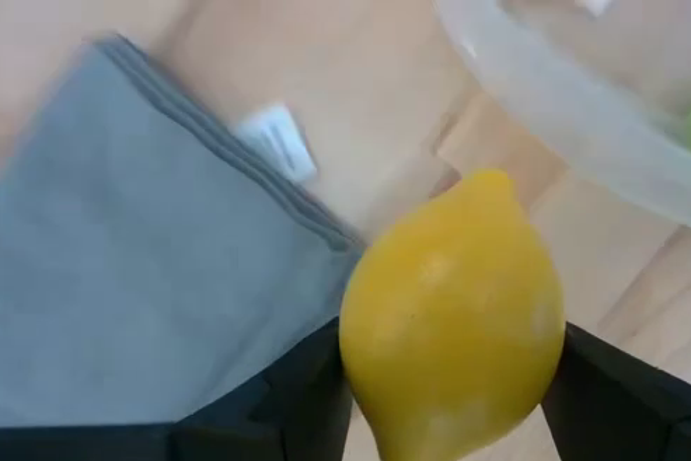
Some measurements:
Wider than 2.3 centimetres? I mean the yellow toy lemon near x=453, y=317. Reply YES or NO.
YES.
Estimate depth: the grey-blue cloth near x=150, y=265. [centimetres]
Approx. 14.4 centimetres.
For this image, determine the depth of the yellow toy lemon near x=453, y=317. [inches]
Approx. 2.9 inches.
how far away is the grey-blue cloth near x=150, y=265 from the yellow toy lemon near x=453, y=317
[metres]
Approx. 0.113 metres.
